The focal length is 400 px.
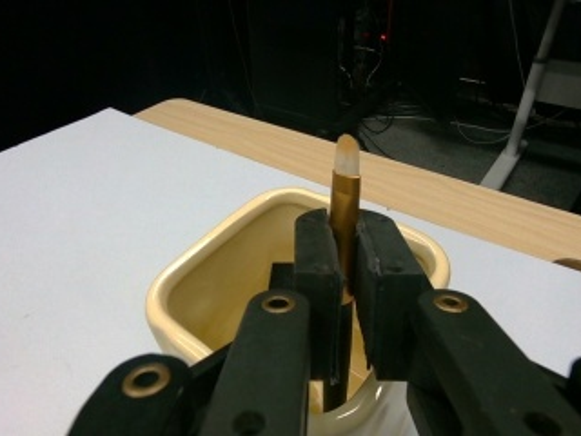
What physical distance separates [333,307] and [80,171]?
0.402 metres

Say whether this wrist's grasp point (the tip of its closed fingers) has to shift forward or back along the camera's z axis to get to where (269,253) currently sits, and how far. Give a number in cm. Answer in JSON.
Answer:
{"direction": "forward", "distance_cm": 6.4}

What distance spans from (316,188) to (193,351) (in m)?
0.260

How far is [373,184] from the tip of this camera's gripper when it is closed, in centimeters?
28.4

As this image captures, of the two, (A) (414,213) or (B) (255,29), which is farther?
(B) (255,29)

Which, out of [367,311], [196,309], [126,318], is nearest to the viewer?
[367,311]

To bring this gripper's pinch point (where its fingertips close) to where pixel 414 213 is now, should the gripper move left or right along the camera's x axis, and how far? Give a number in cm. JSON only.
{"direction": "right", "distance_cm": 9.7}

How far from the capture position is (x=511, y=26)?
1535 mm

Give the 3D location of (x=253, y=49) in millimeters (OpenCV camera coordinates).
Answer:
(-138, -631, 1485)

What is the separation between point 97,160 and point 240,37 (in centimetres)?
116.4

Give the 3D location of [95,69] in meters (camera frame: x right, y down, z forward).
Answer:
(-0.623, -0.474, 1.281)

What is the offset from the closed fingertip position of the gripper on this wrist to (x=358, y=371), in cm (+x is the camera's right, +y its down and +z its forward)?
(2.3, 7.4, 9.4)

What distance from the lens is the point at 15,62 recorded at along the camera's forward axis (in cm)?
108.0

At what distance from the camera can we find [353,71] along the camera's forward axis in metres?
1.737

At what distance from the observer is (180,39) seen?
1.403 metres

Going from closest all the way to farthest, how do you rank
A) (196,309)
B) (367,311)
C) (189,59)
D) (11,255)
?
(367,311) < (196,309) < (11,255) < (189,59)

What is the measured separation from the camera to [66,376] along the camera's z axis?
230mm

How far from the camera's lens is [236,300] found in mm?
172

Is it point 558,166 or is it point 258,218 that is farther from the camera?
point 558,166

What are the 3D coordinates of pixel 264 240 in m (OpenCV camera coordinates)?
(-0.011, 0.010, 0.170)

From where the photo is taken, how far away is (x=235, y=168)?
39.2 centimetres

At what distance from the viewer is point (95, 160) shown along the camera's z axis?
0.421 metres

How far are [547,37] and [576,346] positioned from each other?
1.324 m

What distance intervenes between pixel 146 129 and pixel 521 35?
63.79 inches

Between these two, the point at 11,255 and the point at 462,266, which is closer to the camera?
the point at 462,266

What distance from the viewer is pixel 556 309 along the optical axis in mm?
234

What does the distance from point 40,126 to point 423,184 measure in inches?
47.20
